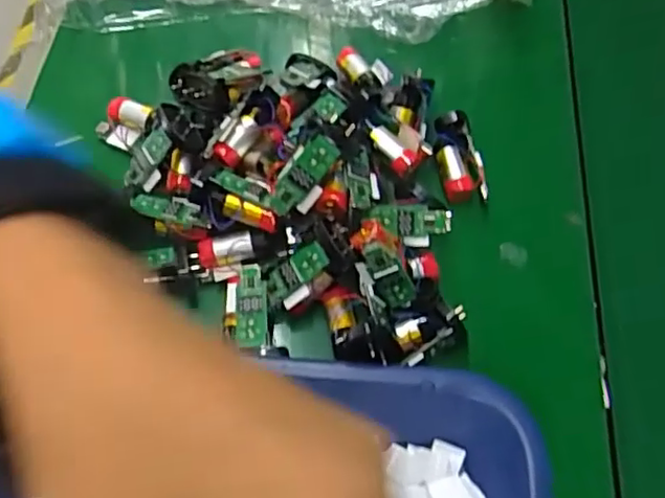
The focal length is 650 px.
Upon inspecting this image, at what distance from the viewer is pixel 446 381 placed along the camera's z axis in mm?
292

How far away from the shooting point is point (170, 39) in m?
0.476

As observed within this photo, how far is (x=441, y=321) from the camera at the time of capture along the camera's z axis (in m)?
0.320

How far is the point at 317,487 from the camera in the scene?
13.2 cm

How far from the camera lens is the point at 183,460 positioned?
0.452ft

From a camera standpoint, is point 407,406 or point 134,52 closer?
point 407,406

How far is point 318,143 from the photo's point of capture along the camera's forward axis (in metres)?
0.313

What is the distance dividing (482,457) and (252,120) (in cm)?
20.6

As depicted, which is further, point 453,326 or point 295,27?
point 295,27

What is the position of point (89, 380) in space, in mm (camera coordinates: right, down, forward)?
(-56, 30, 150)

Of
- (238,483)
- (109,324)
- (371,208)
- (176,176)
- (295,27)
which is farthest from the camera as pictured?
(295,27)

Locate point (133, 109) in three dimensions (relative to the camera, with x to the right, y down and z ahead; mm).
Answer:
(-117, -82, 383)

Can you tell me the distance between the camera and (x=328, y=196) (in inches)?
12.70

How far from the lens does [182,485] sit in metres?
0.137

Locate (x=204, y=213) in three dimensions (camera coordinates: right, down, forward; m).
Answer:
(-0.067, -0.018, 0.341)

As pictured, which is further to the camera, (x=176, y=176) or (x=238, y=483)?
(x=176, y=176)

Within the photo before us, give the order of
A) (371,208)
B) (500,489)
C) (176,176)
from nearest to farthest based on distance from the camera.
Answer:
(500,489) < (371,208) < (176,176)

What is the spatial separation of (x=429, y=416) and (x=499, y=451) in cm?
3.4

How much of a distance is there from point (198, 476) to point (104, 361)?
0.038m

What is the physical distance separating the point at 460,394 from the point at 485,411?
13mm

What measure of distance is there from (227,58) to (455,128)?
0.146 m

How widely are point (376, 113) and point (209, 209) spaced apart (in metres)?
0.106

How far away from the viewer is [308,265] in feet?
1.045
